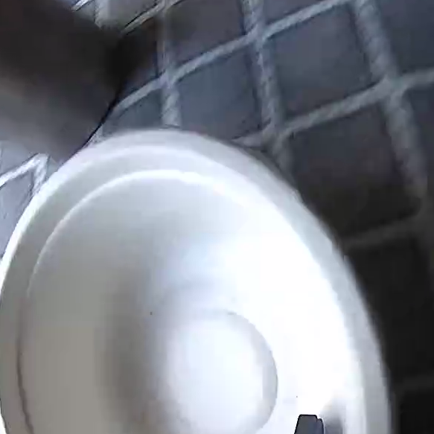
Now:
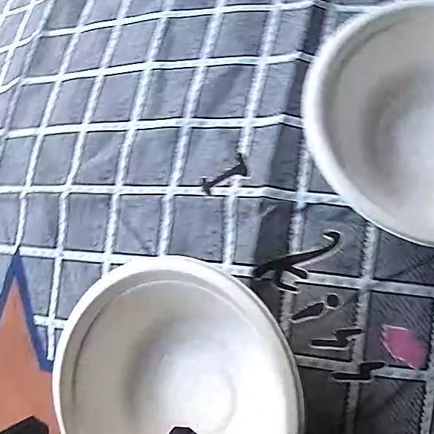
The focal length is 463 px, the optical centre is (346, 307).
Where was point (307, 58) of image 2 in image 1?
out of view
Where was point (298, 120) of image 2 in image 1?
out of view
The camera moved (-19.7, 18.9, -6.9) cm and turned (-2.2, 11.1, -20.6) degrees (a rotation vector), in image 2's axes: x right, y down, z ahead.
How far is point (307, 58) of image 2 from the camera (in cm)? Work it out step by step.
Match in image 1: out of view, so can't triangulate
Depth by eye ≈ 23.3 cm
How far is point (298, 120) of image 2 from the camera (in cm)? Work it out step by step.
Match in image 1: out of view, so can't triangulate
Depth by eye ≈ 23.2 cm
